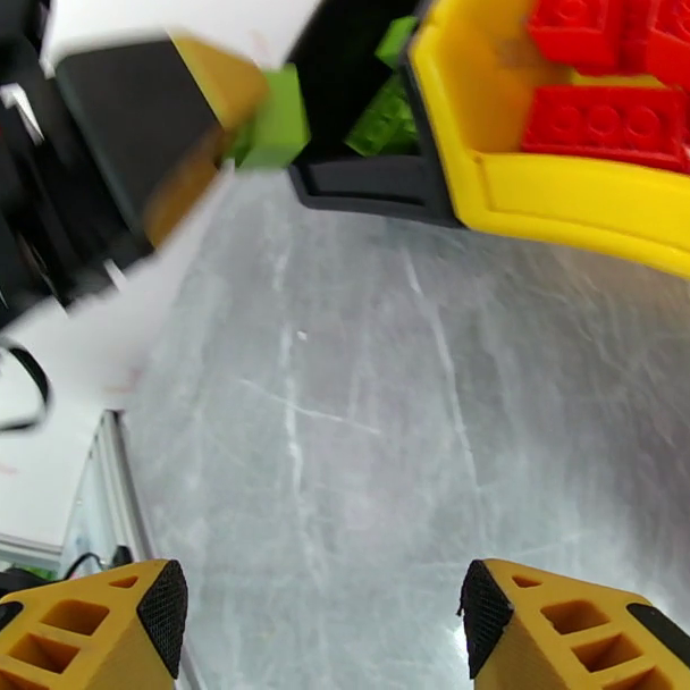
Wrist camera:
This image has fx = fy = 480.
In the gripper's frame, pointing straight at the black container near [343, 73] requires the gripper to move up.
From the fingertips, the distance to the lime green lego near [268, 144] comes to 127 mm.
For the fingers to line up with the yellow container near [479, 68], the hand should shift 53 mm right.
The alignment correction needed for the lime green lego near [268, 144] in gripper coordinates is 18 mm left and 77 mm up.
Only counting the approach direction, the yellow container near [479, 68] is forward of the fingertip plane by 107 mm.
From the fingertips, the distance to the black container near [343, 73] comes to 254 mm.
